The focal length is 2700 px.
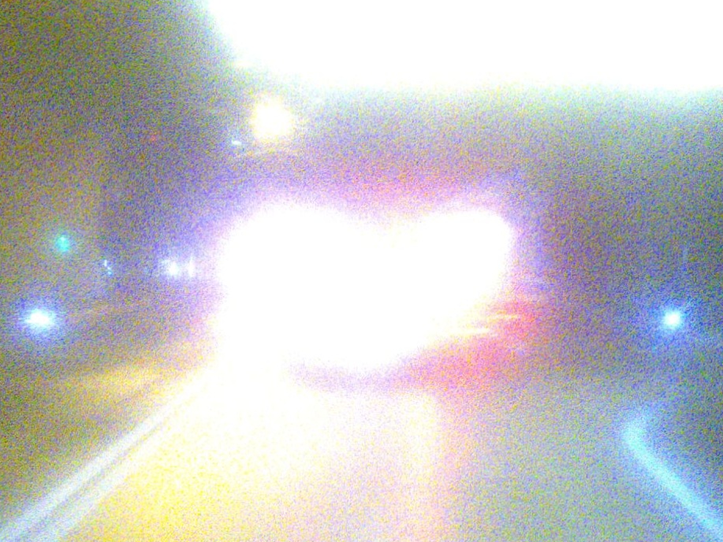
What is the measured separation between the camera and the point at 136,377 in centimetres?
3811

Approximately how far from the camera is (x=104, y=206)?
37908 millimetres

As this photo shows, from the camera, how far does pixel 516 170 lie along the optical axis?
3799 centimetres

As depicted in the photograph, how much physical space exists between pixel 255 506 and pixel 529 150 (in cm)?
629

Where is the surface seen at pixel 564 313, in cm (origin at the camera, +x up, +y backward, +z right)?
(-59, -3795, 286)

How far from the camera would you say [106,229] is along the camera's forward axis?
124 ft

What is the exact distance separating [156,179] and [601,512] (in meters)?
7.77

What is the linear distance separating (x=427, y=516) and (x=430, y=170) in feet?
15.9

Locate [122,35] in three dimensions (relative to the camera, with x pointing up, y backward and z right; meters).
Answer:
(3.27, -37.83, -3.33)

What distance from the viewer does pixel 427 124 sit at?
125 ft

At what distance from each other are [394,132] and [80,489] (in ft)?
71.0

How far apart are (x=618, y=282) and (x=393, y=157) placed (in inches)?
142

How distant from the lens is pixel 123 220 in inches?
1495

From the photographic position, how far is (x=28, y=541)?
1370 centimetres

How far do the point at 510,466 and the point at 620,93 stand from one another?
17.8ft

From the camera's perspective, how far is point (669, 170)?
124 ft

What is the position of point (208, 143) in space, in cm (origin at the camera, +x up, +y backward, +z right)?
(177, -3798, -215)

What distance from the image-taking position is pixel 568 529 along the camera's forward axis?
124ft
